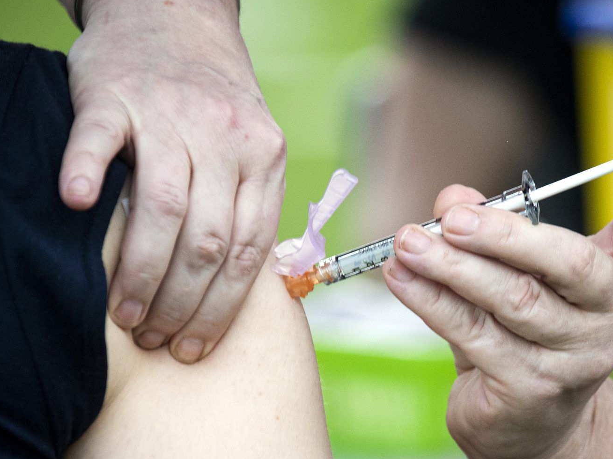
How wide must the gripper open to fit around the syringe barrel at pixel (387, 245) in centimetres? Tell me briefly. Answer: roughly 0.7 cm
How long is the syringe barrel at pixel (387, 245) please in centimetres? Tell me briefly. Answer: Around 8.0 cm, longest side.
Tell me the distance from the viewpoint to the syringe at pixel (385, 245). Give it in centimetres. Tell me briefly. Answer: Around 58.2 cm.
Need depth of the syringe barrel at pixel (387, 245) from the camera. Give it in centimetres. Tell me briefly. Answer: Looks like 58.2 cm.
